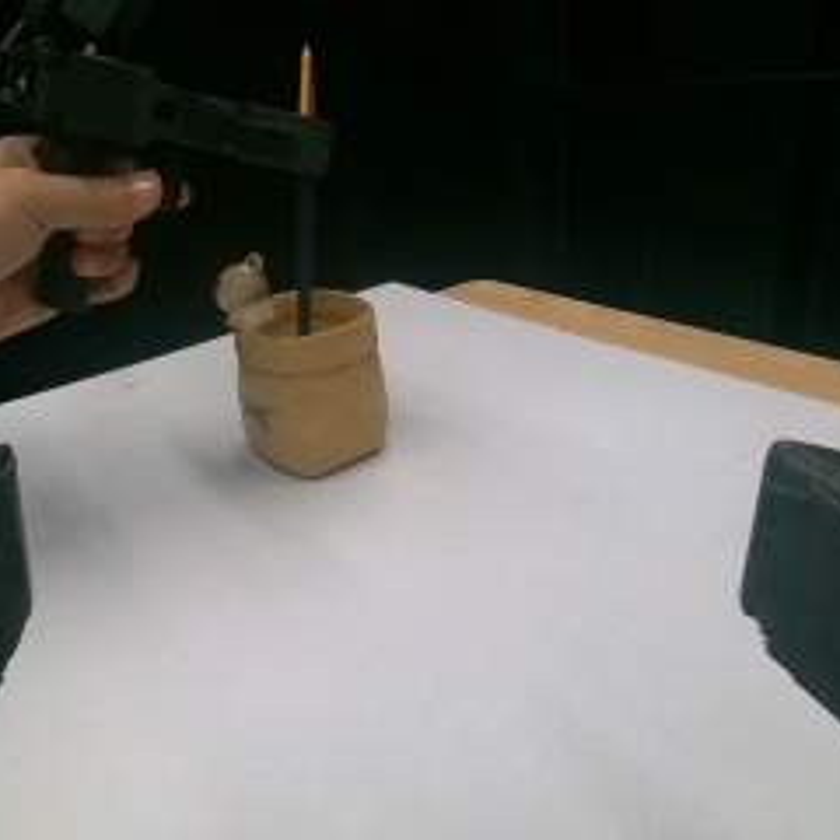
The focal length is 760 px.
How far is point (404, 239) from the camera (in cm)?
132.2
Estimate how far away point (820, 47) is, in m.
1.21
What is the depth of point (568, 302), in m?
0.64
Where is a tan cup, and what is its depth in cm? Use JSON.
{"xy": [313, 390], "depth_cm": 36.8}
